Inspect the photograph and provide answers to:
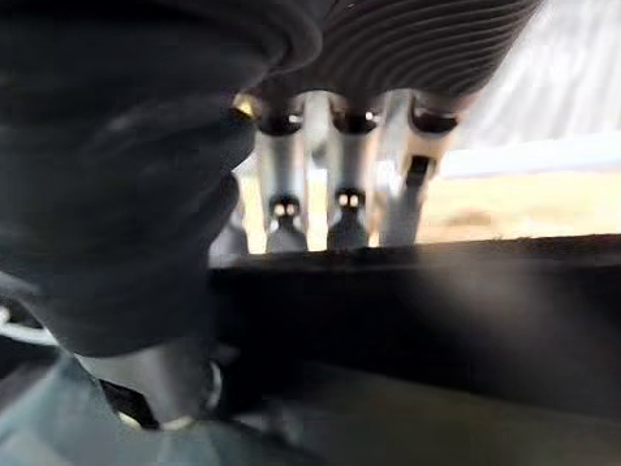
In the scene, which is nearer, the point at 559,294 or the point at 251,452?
the point at 559,294

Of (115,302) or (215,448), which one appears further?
(215,448)

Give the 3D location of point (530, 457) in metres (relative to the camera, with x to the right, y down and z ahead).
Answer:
(0.041, 0.042, 0.073)

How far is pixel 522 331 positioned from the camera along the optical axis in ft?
0.239

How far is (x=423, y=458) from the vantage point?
0.079m

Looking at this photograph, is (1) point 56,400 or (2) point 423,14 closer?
(2) point 423,14

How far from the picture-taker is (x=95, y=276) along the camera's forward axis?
6.0 cm

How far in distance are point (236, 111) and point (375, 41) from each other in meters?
0.032

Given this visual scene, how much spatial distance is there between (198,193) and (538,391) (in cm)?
7.5

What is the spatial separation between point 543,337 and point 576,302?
11mm

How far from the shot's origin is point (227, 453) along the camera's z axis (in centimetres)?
9.0

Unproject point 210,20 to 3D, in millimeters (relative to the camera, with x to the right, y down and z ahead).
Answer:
(-11, -24, 45)

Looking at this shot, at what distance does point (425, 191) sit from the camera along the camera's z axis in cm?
12.8

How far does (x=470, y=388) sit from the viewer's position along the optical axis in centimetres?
8.4

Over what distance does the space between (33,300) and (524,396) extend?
3.72 inches

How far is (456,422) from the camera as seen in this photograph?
8.2 cm

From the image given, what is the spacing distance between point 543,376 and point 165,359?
79 mm

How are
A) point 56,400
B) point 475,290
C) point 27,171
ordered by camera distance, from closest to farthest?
point 27,171, point 475,290, point 56,400

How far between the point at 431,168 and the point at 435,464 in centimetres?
8.1

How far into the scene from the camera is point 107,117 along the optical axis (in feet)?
0.147

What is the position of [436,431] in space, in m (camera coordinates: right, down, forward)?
(0.026, 0.042, 0.082)

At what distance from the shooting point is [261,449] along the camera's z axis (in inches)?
3.48

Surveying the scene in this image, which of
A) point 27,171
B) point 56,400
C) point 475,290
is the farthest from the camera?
point 56,400
